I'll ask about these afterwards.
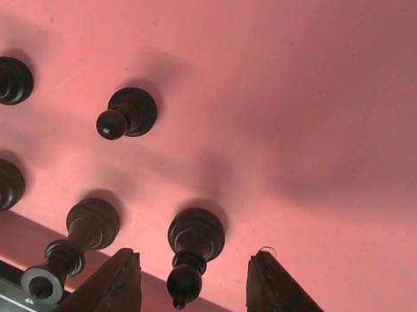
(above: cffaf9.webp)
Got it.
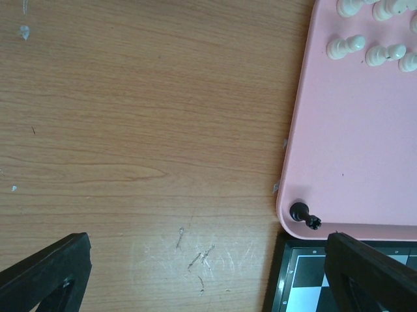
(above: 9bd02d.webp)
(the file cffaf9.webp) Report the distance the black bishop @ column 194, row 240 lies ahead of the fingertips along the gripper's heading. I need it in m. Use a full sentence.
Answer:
The axial distance from the jaws to the black bishop @ column 194, row 240 is 0.015 m.
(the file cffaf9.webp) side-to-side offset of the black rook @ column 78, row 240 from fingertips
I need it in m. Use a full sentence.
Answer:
The left/right displacement of the black rook @ column 78, row 240 relative to the tool tip is 0.037 m to the left.
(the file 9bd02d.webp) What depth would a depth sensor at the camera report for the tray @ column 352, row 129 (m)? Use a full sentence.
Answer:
The distance from the camera to the tray @ column 352, row 129 is 0.228 m.
